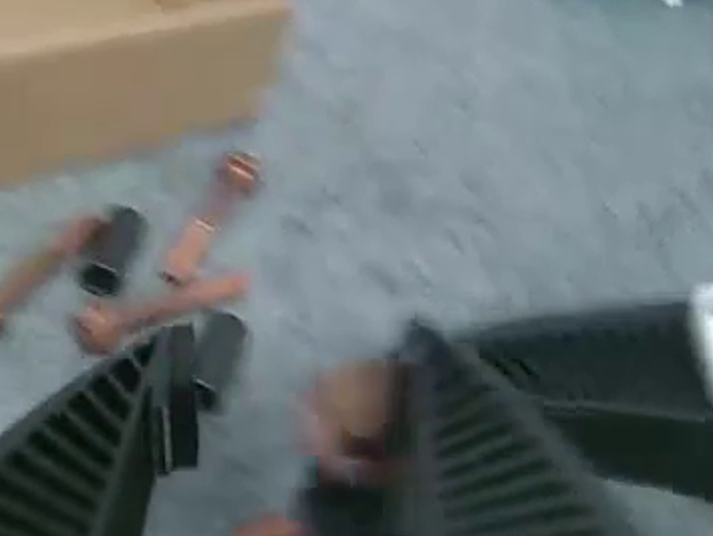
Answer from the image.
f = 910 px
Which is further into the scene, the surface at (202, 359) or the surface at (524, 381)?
The surface at (202, 359)
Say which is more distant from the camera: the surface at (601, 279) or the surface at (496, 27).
The surface at (496, 27)
